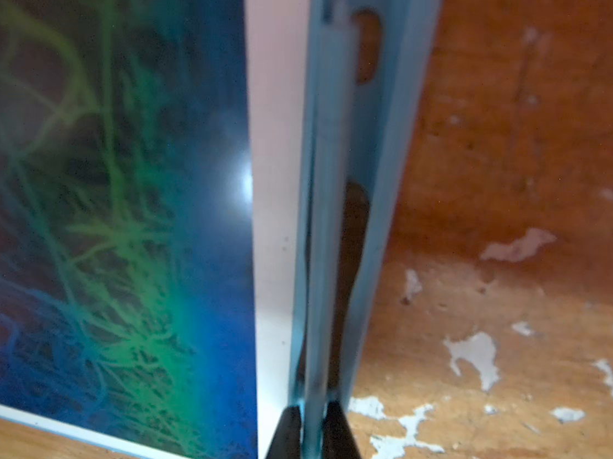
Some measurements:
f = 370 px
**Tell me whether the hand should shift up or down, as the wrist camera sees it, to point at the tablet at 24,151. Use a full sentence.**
Aiming the end effector at the tablet at 24,151 requires, in the camera image, a move up.

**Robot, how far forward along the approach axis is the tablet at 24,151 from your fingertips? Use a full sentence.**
The forward distance from the fingertips along the approach axis to the tablet at 24,151 is 0.2 in.

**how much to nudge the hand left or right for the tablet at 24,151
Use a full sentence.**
Measured sideways from the fingers, the position of the tablet at 24,151 is 2.2 in to the left.

